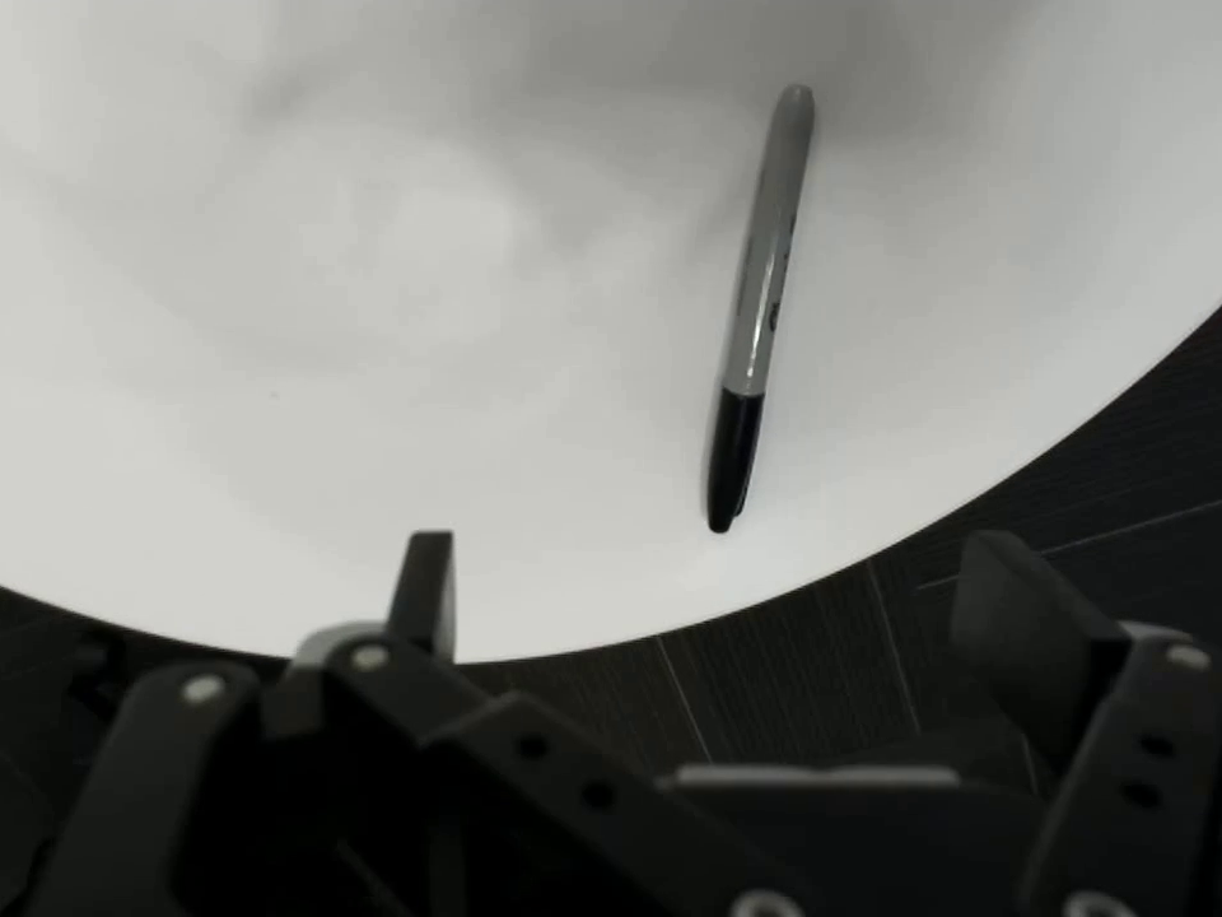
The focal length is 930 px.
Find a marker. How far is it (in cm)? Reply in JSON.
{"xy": [761, 313], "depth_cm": 27.5}
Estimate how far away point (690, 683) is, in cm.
125.0
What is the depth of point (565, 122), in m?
0.256
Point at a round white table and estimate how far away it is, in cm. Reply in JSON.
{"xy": [152, 382], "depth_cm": 29.6}
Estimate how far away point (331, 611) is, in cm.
33.5
